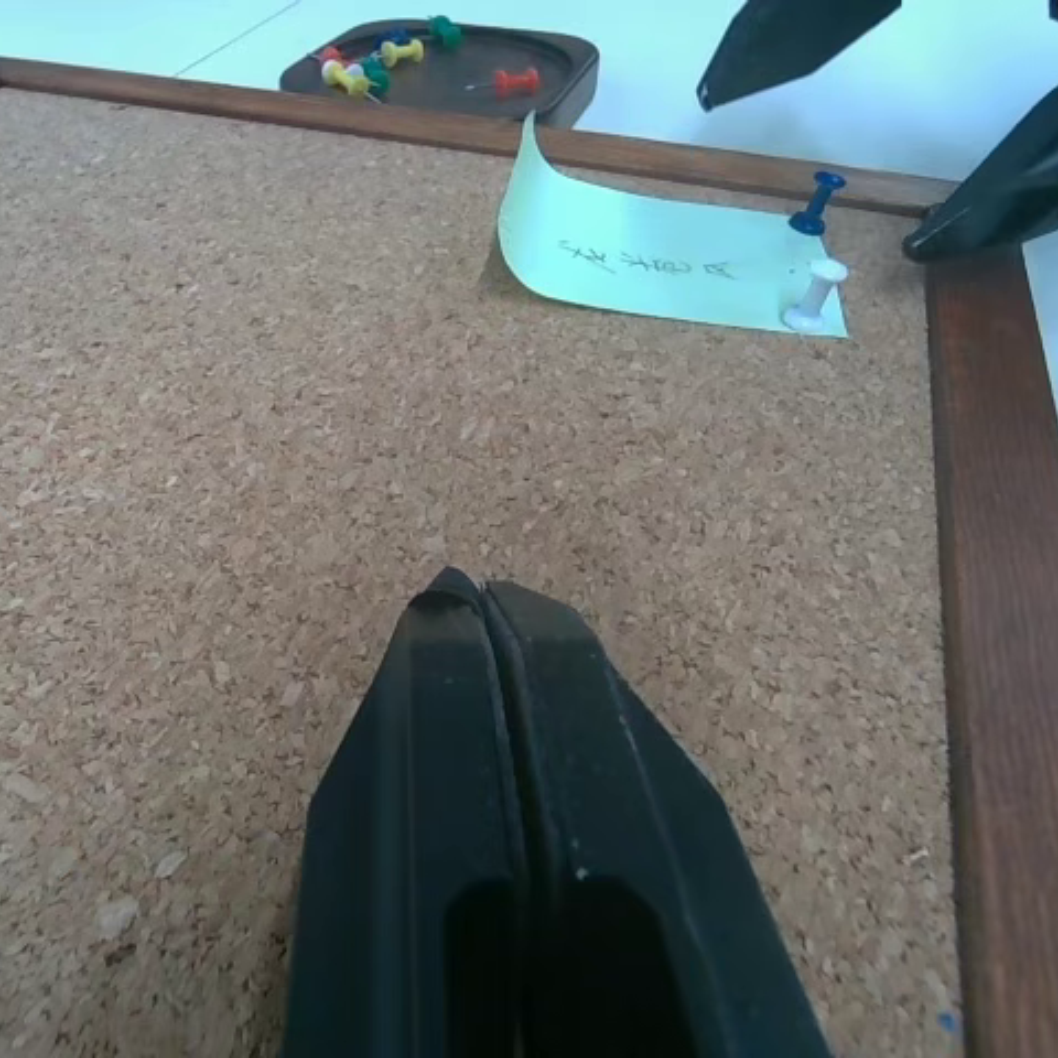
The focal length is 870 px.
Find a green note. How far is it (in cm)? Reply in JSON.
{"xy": [587, 243], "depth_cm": 18.3}
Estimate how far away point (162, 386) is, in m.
0.15
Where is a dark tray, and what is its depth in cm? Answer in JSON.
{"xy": [435, 82], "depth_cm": 26.6}
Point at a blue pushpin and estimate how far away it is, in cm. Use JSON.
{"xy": [807, 221], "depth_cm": 18.8}
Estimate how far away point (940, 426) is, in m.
0.14
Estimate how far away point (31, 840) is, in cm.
9.1
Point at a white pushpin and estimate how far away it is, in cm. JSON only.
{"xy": [801, 318], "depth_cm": 16.2}
